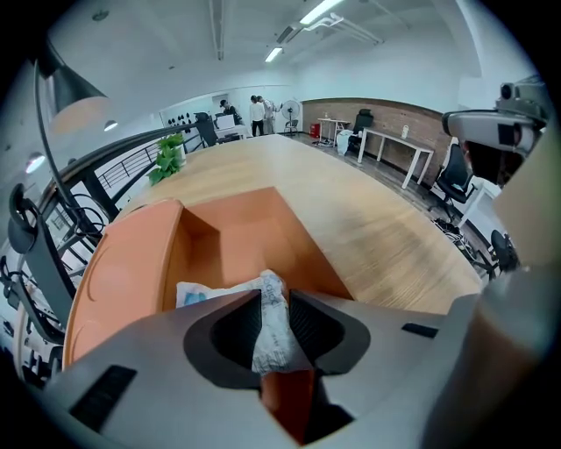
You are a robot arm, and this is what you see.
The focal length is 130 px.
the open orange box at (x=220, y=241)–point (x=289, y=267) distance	10 centimetres
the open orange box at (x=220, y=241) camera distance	18 centimetres
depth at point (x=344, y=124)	308 centimetres
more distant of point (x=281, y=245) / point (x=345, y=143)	Point (x=345, y=143)
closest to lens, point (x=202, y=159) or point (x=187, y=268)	Point (x=187, y=268)
